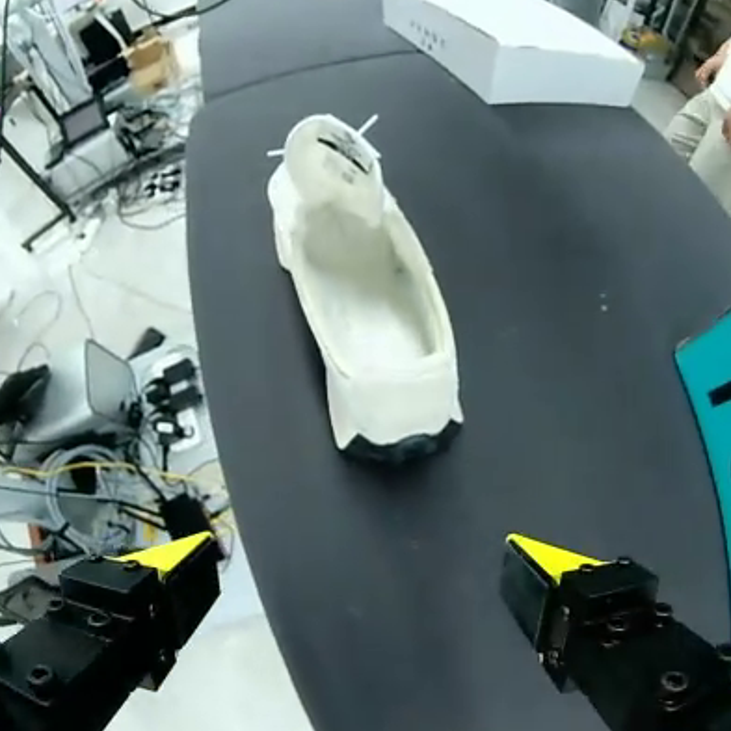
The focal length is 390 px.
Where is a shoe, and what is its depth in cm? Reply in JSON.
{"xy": [369, 307], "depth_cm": 27.5}
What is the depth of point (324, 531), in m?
0.272
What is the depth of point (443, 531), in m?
0.266
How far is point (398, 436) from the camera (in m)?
0.211
